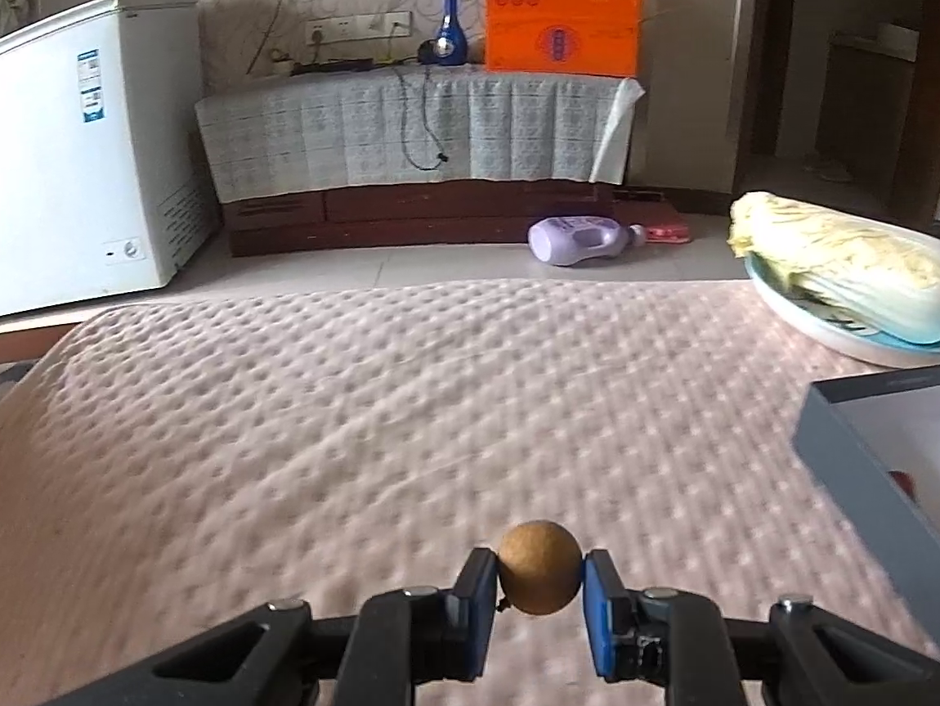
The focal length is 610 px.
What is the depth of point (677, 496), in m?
0.29
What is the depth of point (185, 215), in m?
1.54
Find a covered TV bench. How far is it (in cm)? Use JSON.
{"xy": [411, 128], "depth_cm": 147.7}
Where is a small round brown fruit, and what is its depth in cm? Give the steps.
Location: (539, 578)
Edge pixels: (535, 521), (548, 615)
Size in pixels = sqrt((548 - 535)^2 + (615 - 521)^2) = 95 px
Actual size: about 2.4 cm
Distance from the camera = focal length * actual size / size in pixels = 610 * 2.4 / 95 = 15.4 cm
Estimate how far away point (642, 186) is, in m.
2.03
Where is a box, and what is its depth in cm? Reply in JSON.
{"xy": [860, 465], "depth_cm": 26.2}
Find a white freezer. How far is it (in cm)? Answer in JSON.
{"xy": [52, 153], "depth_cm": 111.9}
